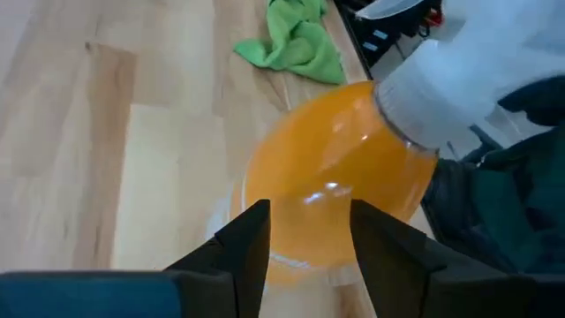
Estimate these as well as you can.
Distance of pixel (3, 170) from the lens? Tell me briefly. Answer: Roughly 201 millimetres from the viewpoint.
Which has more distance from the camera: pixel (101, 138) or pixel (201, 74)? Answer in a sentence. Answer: Pixel (201, 74), it's more distant.
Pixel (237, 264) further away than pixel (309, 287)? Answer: No.
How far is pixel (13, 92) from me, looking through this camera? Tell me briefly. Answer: Depth: 231 millimetres.
